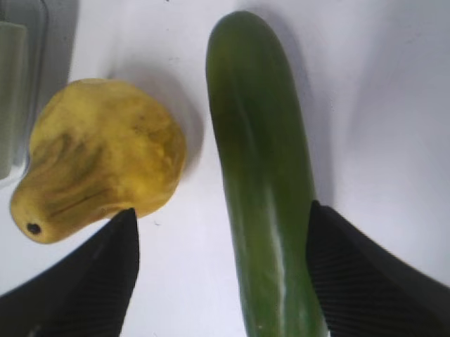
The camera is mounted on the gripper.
From the camera's view, would pushing the pear on its right side make it slide toward the cucumber? No.
If the pear should be pushed toward the cucumber, do the fingers go on its left or right side in the camera image? Left.
